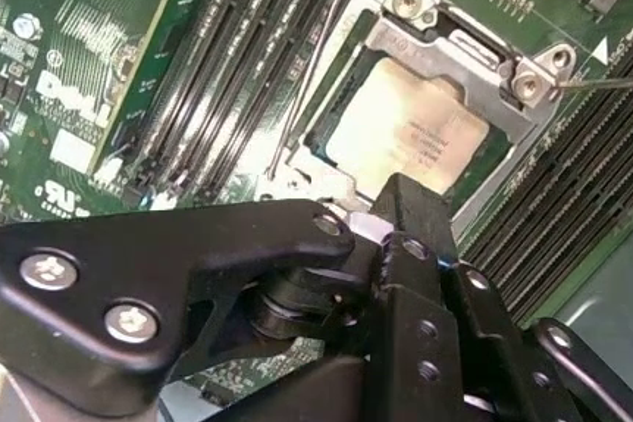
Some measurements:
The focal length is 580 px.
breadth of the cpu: 4 cm
